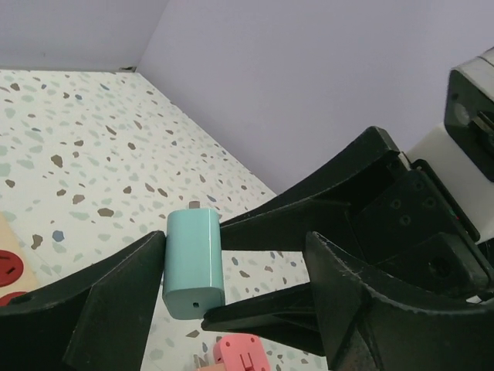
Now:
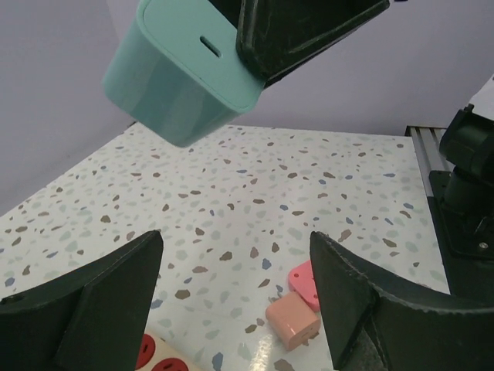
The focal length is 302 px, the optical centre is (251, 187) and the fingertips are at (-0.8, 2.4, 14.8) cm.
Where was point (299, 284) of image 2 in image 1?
[227, 355]
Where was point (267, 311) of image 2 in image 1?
[185, 368]
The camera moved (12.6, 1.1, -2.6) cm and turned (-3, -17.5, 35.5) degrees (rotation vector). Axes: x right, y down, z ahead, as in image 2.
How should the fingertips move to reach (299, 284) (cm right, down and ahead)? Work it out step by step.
In image 1: (227, 355)
Lens distortion: small
With the camera's turn undone = (227, 355) rotated by (3, 17.5, -35.5) degrees = (418, 301)
Parallax in x = 418 - 299 = 119 px
Pixels from centre = 418 - 251 = 167 px
Depth = (focal length × move right - pixels from centre × move ahead) / parallax = (302 × 12.6 - 167 × (-2.6)) / 119 = (3805.2 - (-434.2)) / 119 = 4239.4 / 119 = 35.6 cm
Right of the camera = (x - centre x) × depth / focal length = (299 - 251) × 35.6 / 302 = 5.7 cm
Down from the camera = (y - centre y) × depth / focal length = (284 - 187) × 35.6 / 302 = 11.4 cm
From the fingertips = (right, down, depth) - fingertips = (5.7, 11.4, 35.6) - (-0.8, 2.4, 14.8) = (6.5, 9.0, 20.8) cm
Between the fingers? no
